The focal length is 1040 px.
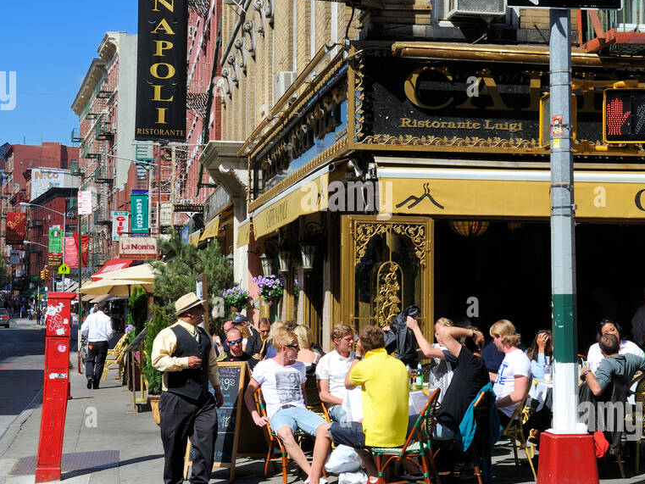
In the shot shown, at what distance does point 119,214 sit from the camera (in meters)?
56.5

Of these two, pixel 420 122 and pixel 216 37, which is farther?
pixel 216 37

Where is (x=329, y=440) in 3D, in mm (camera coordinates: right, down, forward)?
(63, 1802, 9415)

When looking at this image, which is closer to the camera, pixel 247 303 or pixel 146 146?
pixel 247 303

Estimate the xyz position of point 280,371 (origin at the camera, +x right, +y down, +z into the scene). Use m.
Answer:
(-0.42, 1.28, 10.23)

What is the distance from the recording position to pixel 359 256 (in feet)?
39.2

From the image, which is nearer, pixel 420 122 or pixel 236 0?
pixel 420 122

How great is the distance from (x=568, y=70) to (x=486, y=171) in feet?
11.2

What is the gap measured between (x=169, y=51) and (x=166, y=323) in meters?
15.9

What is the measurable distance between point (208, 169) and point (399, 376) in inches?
604

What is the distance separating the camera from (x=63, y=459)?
12.2 meters

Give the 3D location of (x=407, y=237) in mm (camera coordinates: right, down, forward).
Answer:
(997, -50, 12144)

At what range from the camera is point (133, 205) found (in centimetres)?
5088

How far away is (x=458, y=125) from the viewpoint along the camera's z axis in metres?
12.4

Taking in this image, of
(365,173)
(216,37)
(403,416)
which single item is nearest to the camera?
(403,416)

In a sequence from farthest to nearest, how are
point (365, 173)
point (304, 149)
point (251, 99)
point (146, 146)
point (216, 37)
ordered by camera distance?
point (146, 146)
point (216, 37)
point (251, 99)
point (304, 149)
point (365, 173)

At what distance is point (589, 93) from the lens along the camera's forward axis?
492 inches

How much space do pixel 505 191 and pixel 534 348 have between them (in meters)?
1.88

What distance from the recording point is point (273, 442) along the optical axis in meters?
10.9

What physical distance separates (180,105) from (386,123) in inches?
781

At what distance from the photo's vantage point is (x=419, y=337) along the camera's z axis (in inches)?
373

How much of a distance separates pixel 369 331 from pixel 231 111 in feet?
66.9

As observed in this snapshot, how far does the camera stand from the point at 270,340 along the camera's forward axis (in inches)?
469
